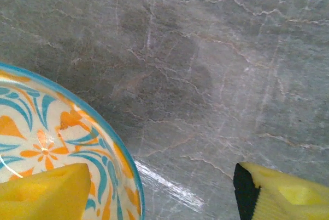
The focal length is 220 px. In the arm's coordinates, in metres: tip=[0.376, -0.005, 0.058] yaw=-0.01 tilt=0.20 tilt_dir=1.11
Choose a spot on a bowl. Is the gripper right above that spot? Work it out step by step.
Bowl: at (43, 144)
Spot straight below the gripper: (153, 131)
Offset right in the picture ≈ -0.062 m
Offset up in the picture ≈ 0.001 m
Picture right, in the arm's axes = (cos(yaw), sin(yaw)) = (cos(-0.01), sin(-0.01)) = (1.000, -0.010)
Picture up, in the arm's axes = (-sin(yaw), cos(yaw)) = (0.010, 1.000)
Move = offset right × picture right + offset up × picture up = -0.062 × (1.000, -0.010) + 0.001 × (0.010, 1.000) = (-0.062, 0.002) m
New position = tip + move = (0.376, -0.005) + (-0.062, 0.002) = (0.314, -0.003) m
Distance to move = √((-0.062)² + 0.002²) = 0.062 m
Lined up (within 0.02 m)? 0.062 ≥ 0.02, so no
